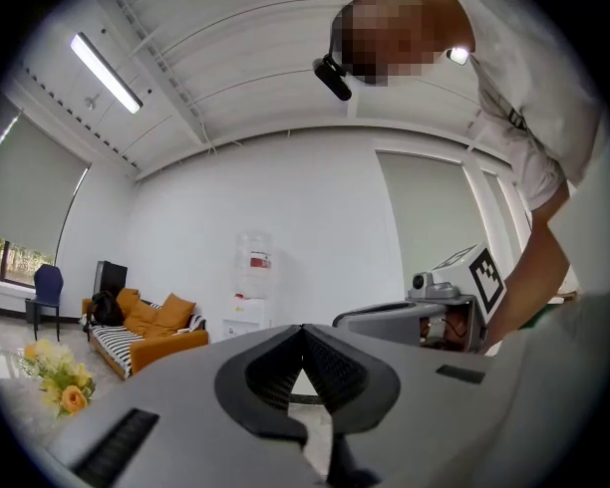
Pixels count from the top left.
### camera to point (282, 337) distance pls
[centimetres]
I'd estimate 8 centimetres.

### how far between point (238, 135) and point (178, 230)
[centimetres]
I get 147 centimetres.

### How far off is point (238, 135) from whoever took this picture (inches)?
67 inches from the camera.

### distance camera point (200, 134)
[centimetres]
Depth: 161 centimetres.

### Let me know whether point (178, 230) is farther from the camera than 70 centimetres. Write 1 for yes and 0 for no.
1

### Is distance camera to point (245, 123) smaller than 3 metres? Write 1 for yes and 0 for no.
1

